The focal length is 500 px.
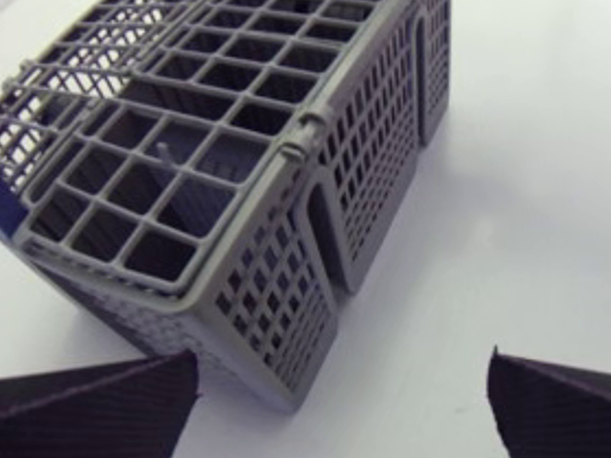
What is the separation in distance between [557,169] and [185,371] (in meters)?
0.23

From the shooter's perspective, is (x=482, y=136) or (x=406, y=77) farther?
(x=482, y=136)

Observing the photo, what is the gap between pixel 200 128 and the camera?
0.15 m

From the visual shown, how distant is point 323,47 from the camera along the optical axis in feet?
0.52

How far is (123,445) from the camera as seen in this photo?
0.07m

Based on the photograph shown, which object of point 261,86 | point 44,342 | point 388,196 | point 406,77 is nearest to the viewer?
point 261,86

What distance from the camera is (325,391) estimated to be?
0.21 meters

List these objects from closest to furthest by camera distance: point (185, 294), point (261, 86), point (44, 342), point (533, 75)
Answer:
point (185, 294) < point (261, 86) < point (44, 342) < point (533, 75)

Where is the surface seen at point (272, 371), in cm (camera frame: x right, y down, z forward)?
(-1.2, 5.0, 16.9)

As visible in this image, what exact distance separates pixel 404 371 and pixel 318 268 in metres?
0.07

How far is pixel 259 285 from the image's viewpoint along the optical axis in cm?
14.6

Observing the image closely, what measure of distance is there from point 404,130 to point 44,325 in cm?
22.6

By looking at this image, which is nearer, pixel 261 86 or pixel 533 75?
pixel 261 86

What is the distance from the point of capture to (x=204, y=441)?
0.21 metres

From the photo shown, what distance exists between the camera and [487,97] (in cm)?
29.0

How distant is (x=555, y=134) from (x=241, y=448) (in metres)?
0.24

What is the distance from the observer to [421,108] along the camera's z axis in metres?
0.24

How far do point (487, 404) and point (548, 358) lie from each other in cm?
3.5

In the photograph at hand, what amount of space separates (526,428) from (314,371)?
13.5 centimetres

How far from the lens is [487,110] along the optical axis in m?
0.28

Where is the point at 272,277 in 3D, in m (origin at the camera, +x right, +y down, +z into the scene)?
(-0.010, 0.015, 0.151)

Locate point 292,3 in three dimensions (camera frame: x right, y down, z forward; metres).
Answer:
(-0.006, -0.090, 0.183)

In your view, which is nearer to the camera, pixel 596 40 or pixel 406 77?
pixel 406 77
